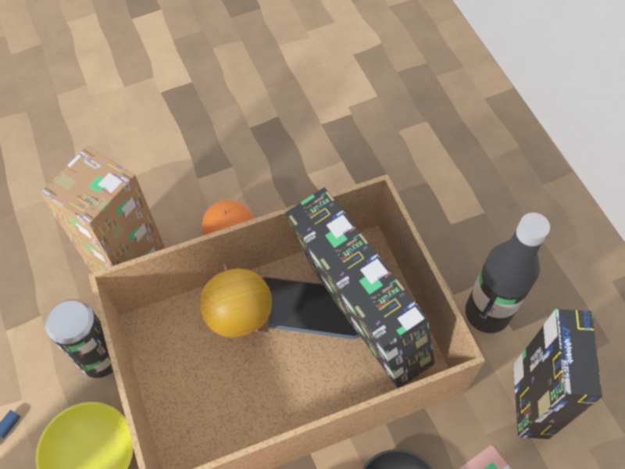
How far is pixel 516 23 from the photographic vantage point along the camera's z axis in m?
2.148

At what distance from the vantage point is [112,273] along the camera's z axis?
0.836 meters

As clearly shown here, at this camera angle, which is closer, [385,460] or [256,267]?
[385,460]

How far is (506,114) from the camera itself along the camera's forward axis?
1.087 metres

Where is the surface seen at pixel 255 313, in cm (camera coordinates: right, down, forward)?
(-6.3, 8.8, 80.0)

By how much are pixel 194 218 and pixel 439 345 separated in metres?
0.378

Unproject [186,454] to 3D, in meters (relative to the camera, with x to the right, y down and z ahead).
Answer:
(-0.149, 0.260, 0.847)

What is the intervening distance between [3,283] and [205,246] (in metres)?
0.304

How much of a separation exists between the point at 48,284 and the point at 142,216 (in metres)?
0.198

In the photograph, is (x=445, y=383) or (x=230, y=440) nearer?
(x=445, y=383)

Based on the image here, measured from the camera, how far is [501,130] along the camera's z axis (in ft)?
3.517

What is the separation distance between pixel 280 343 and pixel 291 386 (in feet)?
0.191

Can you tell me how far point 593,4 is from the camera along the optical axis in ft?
7.166

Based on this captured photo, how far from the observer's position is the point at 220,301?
31.23 inches

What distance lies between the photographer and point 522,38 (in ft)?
6.955

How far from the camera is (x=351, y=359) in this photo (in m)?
0.902

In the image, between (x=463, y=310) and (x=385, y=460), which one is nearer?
(x=385, y=460)

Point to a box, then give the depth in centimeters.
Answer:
(102,211), 78.0 centimeters
